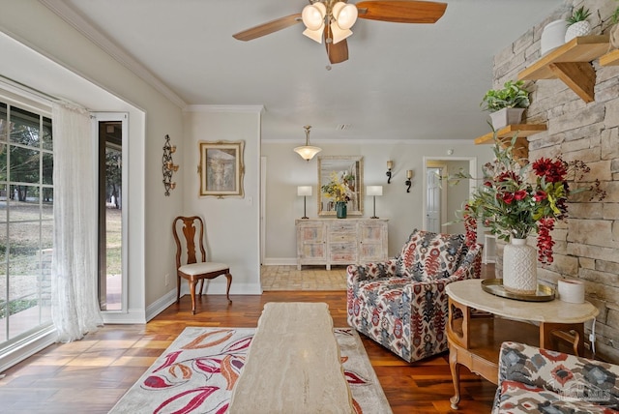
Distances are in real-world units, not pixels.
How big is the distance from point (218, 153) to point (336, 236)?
2.58 metres

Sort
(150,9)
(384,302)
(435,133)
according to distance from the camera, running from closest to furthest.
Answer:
(150,9)
(384,302)
(435,133)

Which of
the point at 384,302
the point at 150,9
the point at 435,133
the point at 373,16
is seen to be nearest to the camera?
the point at 373,16

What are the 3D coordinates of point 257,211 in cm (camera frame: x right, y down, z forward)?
(-68, 6, 389)

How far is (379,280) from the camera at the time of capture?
285 centimetres

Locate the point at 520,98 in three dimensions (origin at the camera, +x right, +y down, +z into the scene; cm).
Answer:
(147, -75, 206)

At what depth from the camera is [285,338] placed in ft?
5.42

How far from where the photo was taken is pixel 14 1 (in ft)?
5.31

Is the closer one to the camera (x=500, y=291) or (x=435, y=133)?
(x=500, y=291)

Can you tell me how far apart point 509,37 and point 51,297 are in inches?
168

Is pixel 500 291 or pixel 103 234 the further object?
pixel 103 234

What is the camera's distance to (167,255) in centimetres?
352

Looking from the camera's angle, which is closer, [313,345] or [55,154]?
[313,345]

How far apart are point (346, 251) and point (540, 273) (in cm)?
354

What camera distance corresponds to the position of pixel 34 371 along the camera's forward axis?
84.2 inches

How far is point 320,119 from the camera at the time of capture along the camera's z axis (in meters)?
4.41

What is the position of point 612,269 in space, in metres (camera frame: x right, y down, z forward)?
(1.57, 0.32, 1.54)

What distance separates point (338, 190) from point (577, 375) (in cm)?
465

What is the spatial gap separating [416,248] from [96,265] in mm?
3149

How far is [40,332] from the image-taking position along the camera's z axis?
2.50 m

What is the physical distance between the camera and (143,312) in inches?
119

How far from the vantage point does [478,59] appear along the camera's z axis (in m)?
2.56

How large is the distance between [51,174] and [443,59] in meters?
3.60
